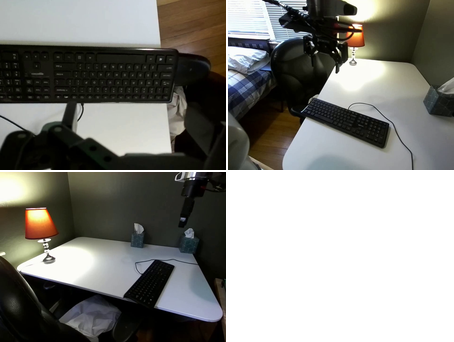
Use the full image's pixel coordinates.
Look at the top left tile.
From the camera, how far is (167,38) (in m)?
1.382

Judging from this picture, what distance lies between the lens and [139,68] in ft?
1.579

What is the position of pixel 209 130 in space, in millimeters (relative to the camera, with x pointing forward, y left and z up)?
(134, -61, -29)

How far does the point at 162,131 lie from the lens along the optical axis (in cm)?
58.5

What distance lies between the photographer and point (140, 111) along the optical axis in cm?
54.7

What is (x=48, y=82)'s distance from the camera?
45.2 cm

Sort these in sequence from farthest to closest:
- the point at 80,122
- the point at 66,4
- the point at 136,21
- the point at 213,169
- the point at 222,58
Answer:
the point at 222,58 > the point at 80,122 > the point at 136,21 > the point at 66,4 > the point at 213,169

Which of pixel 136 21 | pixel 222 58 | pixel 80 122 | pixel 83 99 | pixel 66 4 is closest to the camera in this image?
pixel 66 4

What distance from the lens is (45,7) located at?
41.1 centimetres

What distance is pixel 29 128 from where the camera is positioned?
0.510m

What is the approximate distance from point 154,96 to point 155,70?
6.7 cm

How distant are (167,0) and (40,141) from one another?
1.358 meters

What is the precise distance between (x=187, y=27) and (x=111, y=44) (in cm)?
107.2

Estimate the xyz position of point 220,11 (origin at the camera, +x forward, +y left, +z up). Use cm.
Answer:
(137.9, -68.3, 47.0)

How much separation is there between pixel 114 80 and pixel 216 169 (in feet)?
1.331

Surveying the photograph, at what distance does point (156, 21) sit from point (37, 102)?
331mm

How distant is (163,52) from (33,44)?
29.6 centimetres

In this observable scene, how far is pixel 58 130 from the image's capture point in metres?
0.111

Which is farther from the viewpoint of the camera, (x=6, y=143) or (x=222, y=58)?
(x=222, y=58)

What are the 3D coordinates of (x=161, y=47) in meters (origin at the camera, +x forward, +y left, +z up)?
(1.392, -0.321, 0.252)

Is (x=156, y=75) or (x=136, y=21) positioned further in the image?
(x=156, y=75)

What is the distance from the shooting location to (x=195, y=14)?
135.8 centimetres

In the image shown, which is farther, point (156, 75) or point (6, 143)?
point (156, 75)
